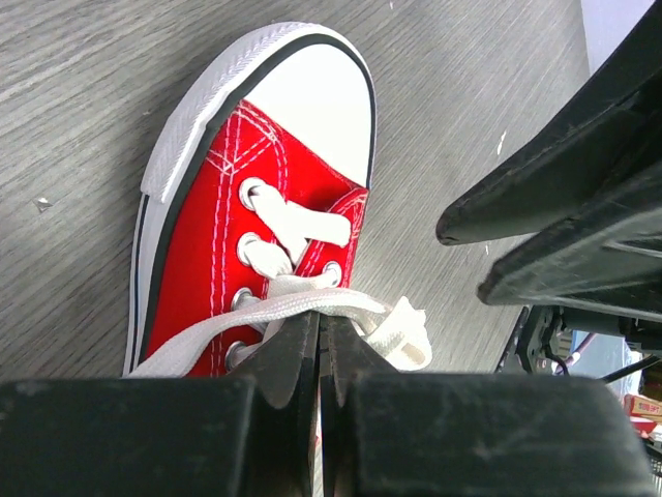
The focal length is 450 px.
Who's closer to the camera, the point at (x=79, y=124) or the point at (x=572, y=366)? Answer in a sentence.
It looks like the point at (x=79, y=124) is nearer.
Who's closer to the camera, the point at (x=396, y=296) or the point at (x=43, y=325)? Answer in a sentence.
It looks like the point at (x=43, y=325) is nearer.
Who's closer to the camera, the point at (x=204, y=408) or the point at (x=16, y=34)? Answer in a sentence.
It looks like the point at (x=204, y=408) is nearer.
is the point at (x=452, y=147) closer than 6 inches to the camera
no
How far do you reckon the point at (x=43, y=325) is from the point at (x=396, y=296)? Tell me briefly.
roughly 7.2 inches
